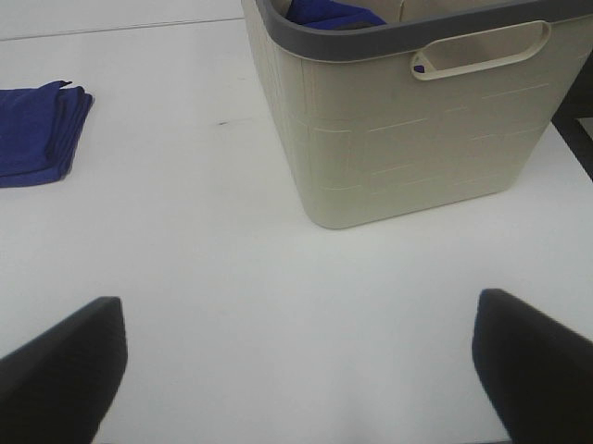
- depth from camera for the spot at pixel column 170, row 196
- 18.8 inches
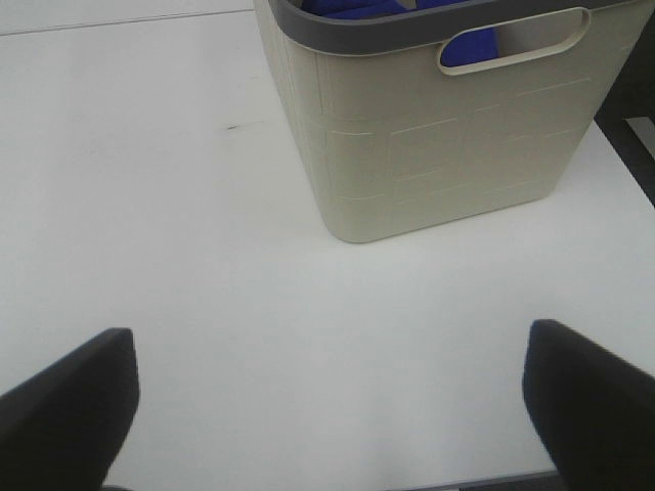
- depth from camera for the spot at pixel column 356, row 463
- 13.1 inches
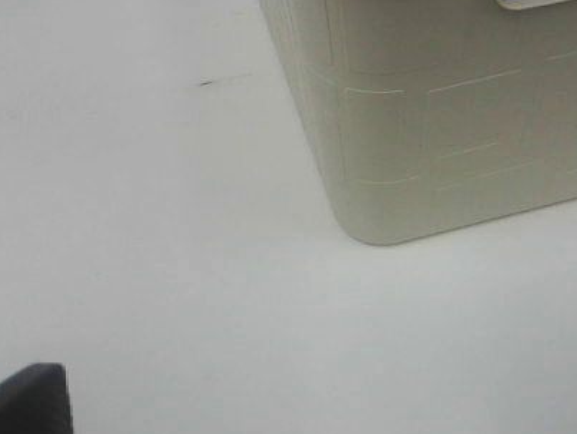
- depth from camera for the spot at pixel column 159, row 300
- 16.9 inches
